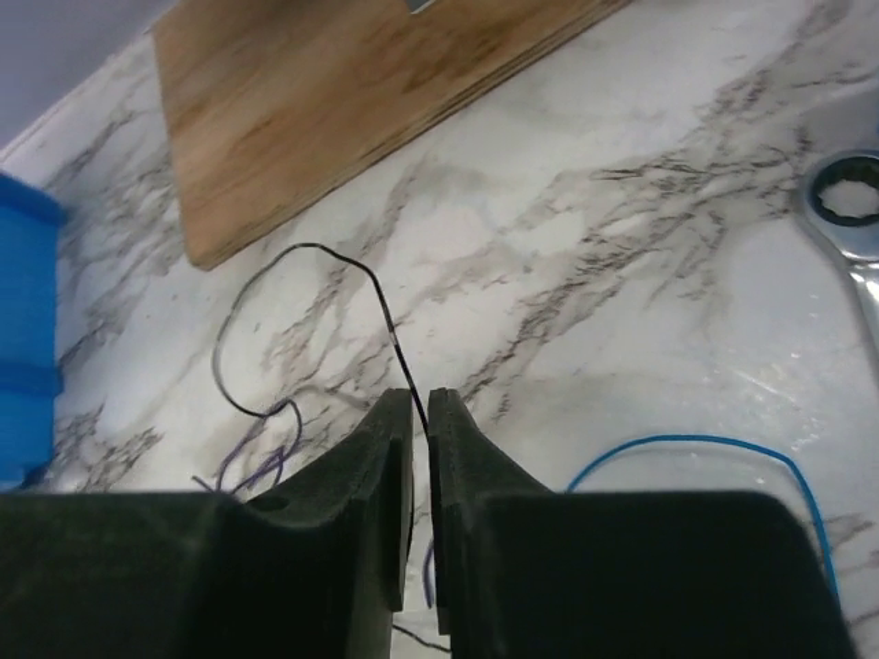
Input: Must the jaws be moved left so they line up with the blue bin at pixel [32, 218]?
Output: Yes
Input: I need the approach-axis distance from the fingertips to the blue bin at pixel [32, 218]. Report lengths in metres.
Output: 0.223 m more.
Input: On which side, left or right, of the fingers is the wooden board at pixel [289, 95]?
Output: Hmm, left.
